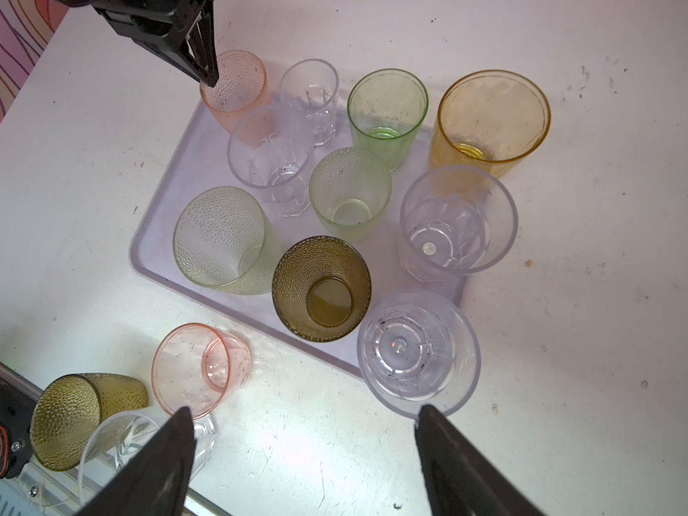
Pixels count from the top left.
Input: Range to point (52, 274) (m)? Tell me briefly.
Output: Looking through the camera, point (52, 274) is about 0.34 meters away.
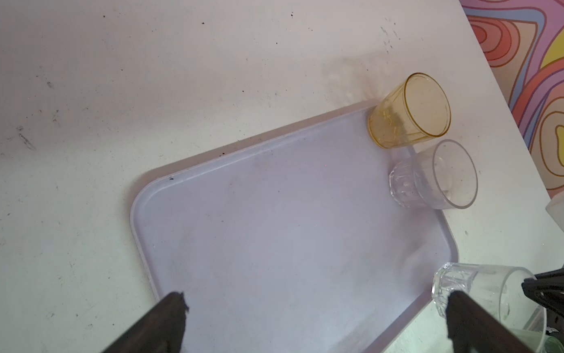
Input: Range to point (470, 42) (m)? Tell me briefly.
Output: Looking through the camera, point (470, 42) is about 0.56 meters away.
